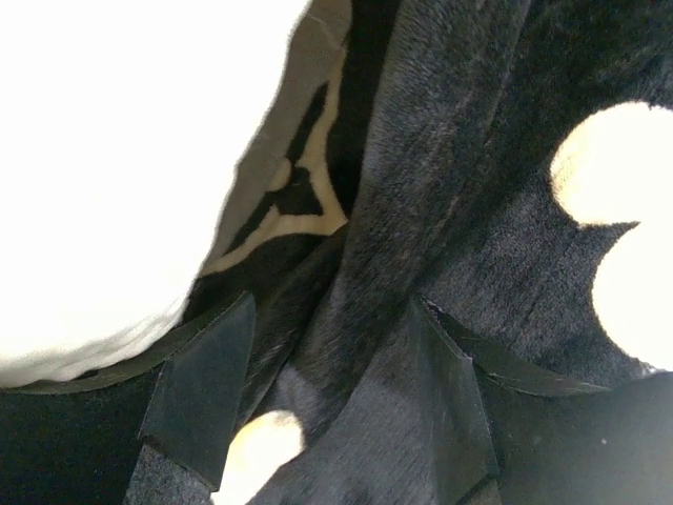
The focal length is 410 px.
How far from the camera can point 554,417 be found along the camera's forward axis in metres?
0.047

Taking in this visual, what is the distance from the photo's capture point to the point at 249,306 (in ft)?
0.464

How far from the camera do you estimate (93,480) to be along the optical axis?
6.1 centimetres

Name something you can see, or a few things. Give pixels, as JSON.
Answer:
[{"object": "pillow", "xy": [104, 158]}]

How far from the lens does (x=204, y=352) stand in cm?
9.8

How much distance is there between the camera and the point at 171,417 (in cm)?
8.0

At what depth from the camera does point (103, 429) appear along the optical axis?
2.29 inches

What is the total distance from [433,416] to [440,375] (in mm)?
14

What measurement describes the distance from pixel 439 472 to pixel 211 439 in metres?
0.056

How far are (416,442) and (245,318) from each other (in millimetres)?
81

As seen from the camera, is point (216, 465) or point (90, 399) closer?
point (90, 399)

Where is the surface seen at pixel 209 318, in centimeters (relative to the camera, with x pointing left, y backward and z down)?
(3.8, -11.3, 1.8)

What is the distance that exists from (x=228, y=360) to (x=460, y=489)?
0.067m

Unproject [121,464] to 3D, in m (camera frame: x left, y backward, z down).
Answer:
(0.036, -0.064, 0.033)

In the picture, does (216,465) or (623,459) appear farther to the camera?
(216,465)

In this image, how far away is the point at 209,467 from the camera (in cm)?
10.2

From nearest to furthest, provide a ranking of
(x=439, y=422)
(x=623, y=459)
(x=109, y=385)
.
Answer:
1. (x=623, y=459)
2. (x=109, y=385)
3. (x=439, y=422)

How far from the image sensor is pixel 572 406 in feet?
0.144
